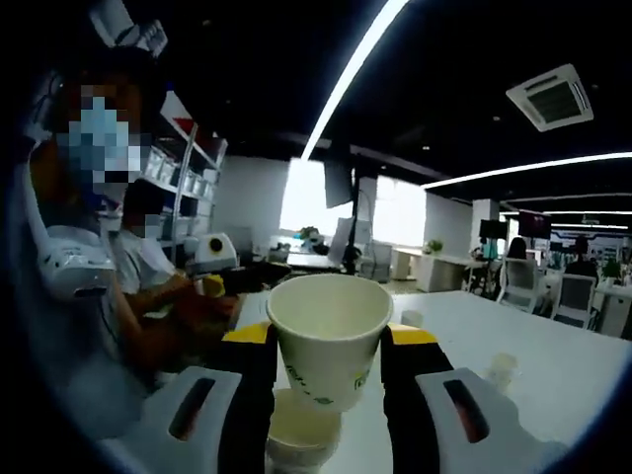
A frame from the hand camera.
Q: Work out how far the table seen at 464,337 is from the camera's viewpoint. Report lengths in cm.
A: It's about 47.7cm away.
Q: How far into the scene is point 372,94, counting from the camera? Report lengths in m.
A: 2.343m, roughly.
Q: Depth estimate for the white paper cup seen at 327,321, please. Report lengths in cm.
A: I'd say 13.2cm.
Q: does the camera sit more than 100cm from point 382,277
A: Yes
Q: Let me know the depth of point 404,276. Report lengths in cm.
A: Maybe 485.1cm.
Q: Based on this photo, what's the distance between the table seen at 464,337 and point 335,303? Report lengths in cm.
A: approx 61.2cm
